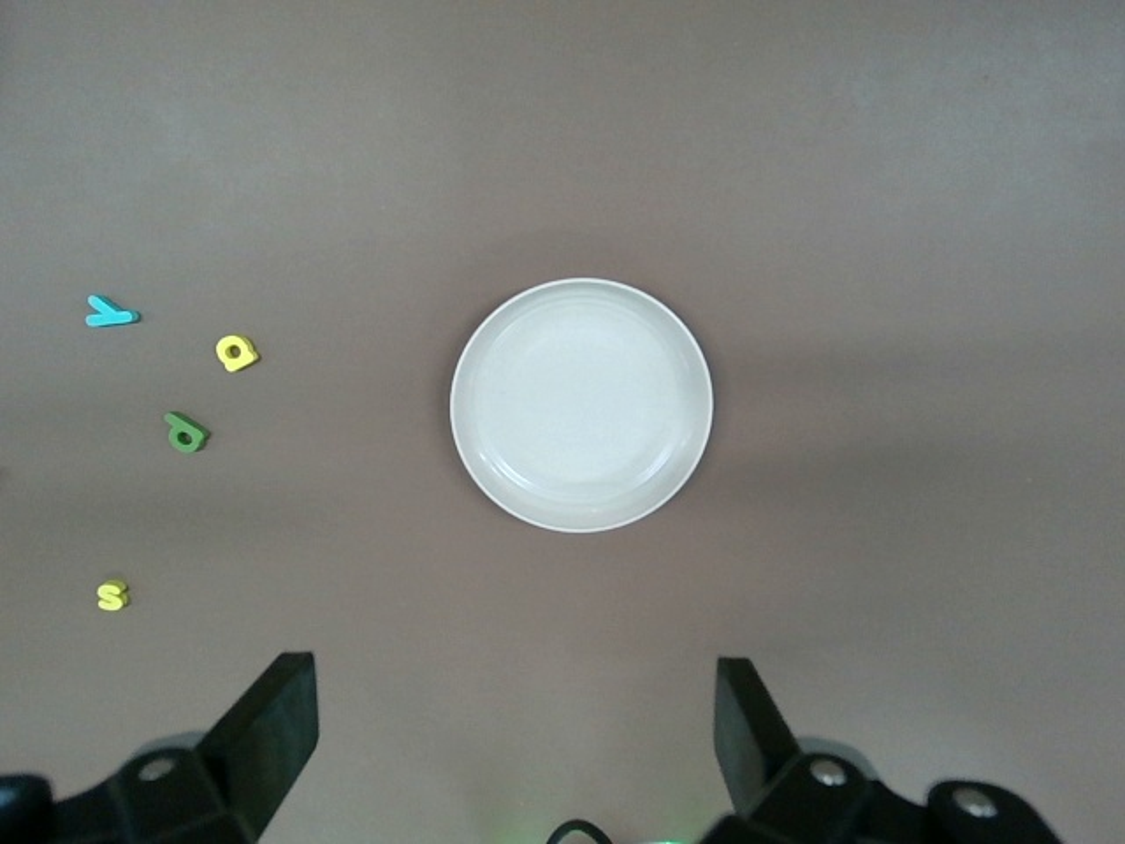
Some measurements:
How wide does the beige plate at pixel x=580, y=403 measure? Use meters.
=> Somewhere near 0.198 m.
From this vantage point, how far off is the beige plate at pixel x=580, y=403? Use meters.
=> Close to 0.533 m.
